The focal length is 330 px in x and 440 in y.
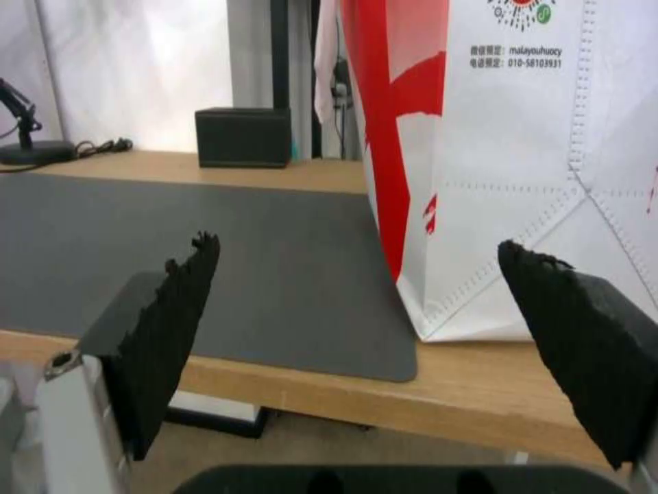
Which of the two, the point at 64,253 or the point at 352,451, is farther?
the point at 352,451

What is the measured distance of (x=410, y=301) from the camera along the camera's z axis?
0.829 ft

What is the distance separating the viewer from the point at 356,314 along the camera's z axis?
0.280 metres

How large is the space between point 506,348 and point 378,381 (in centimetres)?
10.1

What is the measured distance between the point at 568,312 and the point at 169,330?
10.8 centimetres

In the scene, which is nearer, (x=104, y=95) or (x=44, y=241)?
(x=44, y=241)

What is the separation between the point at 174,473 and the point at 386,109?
124.0 cm

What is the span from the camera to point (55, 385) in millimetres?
67

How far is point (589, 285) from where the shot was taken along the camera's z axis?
0.087 m

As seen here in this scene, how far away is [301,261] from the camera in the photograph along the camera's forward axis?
0.366 meters

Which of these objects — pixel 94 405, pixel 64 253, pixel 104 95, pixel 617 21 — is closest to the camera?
pixel 94 405

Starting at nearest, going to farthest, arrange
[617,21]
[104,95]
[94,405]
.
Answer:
1. [94,405]
2. [617,21]
3. [104,95]

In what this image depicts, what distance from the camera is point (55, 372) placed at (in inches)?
2.73

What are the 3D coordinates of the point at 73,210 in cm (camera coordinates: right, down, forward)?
(-39.5, -3.9, 51.4)

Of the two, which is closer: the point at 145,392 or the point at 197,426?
the point at 145,392

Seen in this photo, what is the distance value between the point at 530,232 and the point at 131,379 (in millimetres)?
242

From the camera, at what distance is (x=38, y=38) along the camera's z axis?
0.895 metres

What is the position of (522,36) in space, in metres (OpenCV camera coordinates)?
(0.120, -0.097, 0.207)

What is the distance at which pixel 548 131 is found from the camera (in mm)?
216

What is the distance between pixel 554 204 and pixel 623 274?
6.6cm

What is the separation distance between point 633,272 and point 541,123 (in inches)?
4.26

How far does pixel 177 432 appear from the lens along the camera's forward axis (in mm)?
1248

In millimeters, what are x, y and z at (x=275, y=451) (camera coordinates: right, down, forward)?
(-194, 556, 1198)
